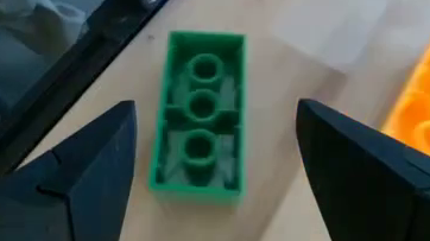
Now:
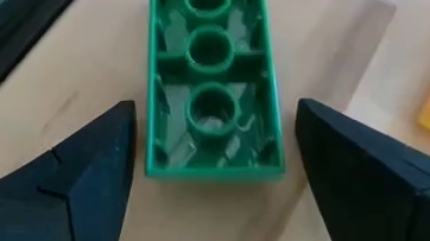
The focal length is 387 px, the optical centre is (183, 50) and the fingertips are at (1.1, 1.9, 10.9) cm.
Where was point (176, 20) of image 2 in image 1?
[182, 82]
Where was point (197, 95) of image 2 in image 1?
[190, 136]
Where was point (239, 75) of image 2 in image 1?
[222, 129]
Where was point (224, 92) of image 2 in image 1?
[209, 136]
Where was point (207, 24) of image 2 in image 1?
[203, 87]
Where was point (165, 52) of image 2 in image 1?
[172, 105]
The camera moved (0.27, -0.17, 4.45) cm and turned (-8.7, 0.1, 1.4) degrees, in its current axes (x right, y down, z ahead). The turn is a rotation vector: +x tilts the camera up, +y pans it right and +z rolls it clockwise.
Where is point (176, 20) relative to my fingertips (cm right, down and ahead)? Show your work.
In image 1: (182, 82)
Lens distortion: small
Without the rotation = (182, 82) rotated by (8.7, -0.1, -1.4) degrees = (181, 23)
Disparity in x = 181 − 176 = 5 px, too small to triangulate
Depth ≈ 11.4 cm
Right of the camera = (x − centre x) × depth ÷ focal length = (176 − 183) × 11.4 ÷ 387 = -0.2 cm
Down from the camera = (y − centre y) × depth ÷ focal length = (20 − 50) × 11.4 ÷ 387 = -0.9 cm
From the fingertips = (right, down, depth) − fingertips = (-0.2, -0.9, 11.4) − (1.1, 1.9, 10.9) = (-1.3, -2.8, 0.5) cm
Is that point where the fingertips would close? no
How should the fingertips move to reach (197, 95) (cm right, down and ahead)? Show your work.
In image 1: (190, 136)
Lens distortion: small
Without the rotation = (190, 136) rotated by (8.7, -0.1, -1.4) degrees = (191, 76)
Disparity in y = 76 − 95 = -19 px
Pixels from centre = 76 − 50 = 26 px
Depth = (focal length × move down − pixels from centre × move ahead) ÷ disparity = (387 × (-0.17) − 26 × 4.45) ÷ (-19) = (-65.79 − 115.7) ÷ (-19) = -181.49 ÷ (-19) = 9.6 cm
Right of the camera = (x − centre x) × depth ÷ focal length = (197 − 183) × 9.6 ÷ 387 = 0.3 cm
Down from the camera = (y − centre y) × depth ÷ focal length = (95 − 50) × 9.6 ÷ 387 = 1.1 cm
From the fingertips = (right, down, depth) − fingertips = (0.3, 1.1, 9.6) − (1.1, 1.9, 10.9) = (-0.8, -0.8, -1.3) cm
Is that point where the fingertips would close? maybe
